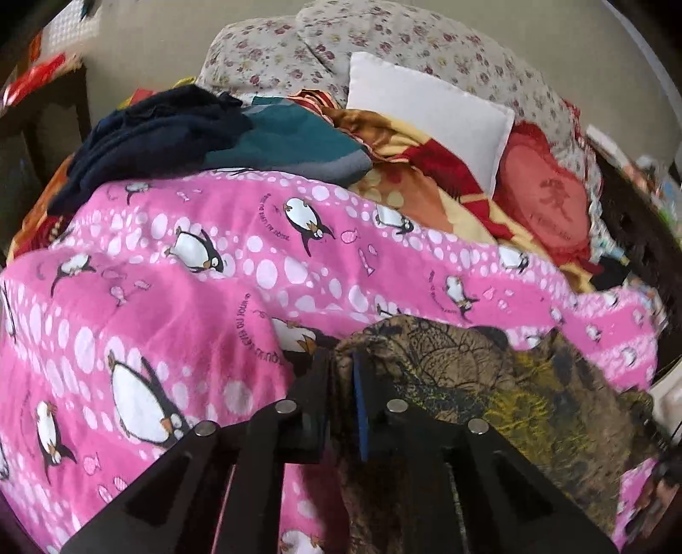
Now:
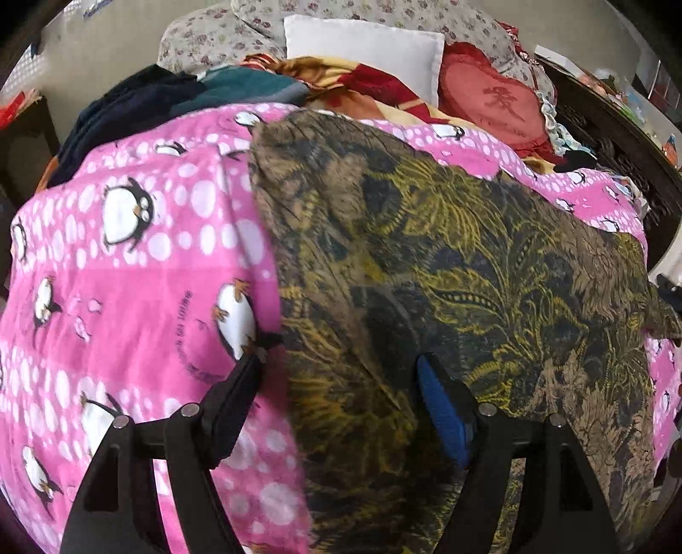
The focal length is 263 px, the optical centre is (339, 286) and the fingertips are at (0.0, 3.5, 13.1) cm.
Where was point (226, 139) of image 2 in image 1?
[273, 256]
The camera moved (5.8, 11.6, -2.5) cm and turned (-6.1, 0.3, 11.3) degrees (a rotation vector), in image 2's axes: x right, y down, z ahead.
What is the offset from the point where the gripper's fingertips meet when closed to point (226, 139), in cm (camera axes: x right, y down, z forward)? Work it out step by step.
Same point in image 1: (273, 256)
Lens distortion: too large to triangulate
Depth: about 22.2 cm
Right of the camera: about -11.6 cm
Down from the camera: about -15.1 cm
Offset = (right, down, depth) - fingertips = (-11.6, -15.1, 22.2) - (0.0, 3.5, 13.1) = (-11.6, -18.6, 9.1) cm
Between the fingers? no
